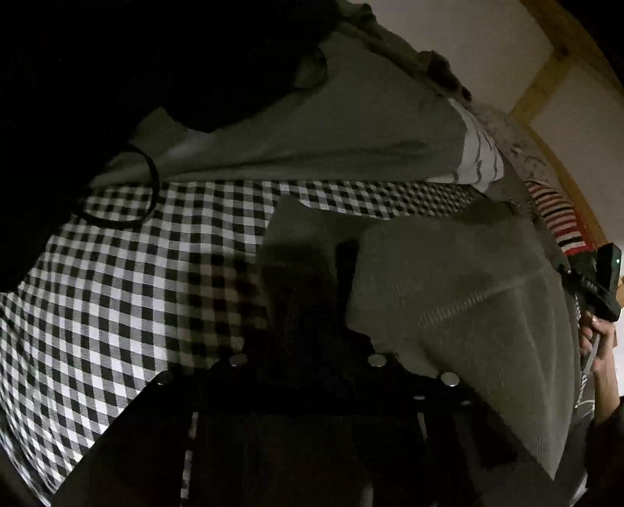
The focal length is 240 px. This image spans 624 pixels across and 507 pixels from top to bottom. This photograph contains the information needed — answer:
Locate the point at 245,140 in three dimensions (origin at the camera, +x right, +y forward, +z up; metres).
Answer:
(-0.047, 0.157, 0.088)

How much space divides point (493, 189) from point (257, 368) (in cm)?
49.2

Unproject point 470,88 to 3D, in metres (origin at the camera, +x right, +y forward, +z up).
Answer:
(0.752, 0.702, 0.795)

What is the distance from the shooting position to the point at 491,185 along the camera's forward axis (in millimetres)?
343

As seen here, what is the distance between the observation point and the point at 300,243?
0.16 m

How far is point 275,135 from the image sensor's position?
165 mm

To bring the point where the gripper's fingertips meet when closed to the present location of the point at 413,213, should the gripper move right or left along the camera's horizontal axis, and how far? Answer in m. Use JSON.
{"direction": "right", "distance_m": 0.112}

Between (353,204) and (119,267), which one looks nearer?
(119,267)

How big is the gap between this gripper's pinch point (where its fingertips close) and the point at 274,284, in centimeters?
3.2

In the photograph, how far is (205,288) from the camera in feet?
0.45

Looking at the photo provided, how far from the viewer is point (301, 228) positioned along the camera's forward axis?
0.566ft

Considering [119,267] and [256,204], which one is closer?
[119,267]

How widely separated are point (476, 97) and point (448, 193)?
1.01 m

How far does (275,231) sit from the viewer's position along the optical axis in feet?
0.56

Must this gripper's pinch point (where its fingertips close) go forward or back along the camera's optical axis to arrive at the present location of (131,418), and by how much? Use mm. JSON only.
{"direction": "back", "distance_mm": 81}

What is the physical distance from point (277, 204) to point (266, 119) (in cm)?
6.8

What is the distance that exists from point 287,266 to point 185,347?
0.265ft

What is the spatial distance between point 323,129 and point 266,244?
0.11m

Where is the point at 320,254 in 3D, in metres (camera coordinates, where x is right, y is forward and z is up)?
(0.008, 0.160, 0.004)

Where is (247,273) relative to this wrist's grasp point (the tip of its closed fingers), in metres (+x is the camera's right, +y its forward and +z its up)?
(-0.039, 0.022, 0.026)

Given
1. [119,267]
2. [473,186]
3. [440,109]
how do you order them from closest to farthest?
[119,267] < [440,109] < [473,186]

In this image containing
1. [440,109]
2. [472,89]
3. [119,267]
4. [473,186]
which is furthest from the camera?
[472,89]

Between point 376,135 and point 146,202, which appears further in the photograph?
point 376,135

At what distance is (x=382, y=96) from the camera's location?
0.628 feet

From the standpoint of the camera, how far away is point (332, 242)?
0.556 ft

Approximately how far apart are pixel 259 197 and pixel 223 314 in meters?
0.10

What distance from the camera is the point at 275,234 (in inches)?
6.61
